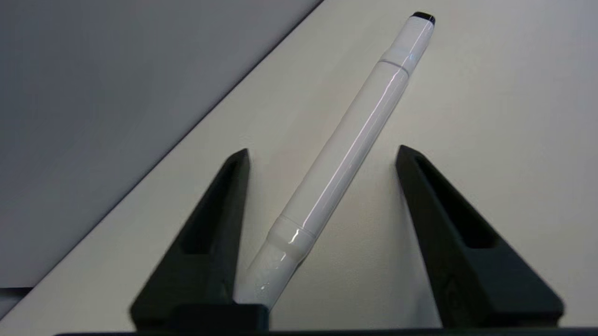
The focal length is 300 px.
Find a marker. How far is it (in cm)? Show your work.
Location: (354, 140)
Endpoints: (321, 150), (356, 172)
Apparent size = sqrt((356 - 321)**2 + (172 - 150)**2) = 41 px
Real size ~ 1.7 cm
Distance from the camera = focal length * real size / apparent size = 300 * 1.7 / 41 = 12.4 cm
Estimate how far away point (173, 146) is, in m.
0.142
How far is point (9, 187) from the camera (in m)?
0.091
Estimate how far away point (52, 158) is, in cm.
9.6
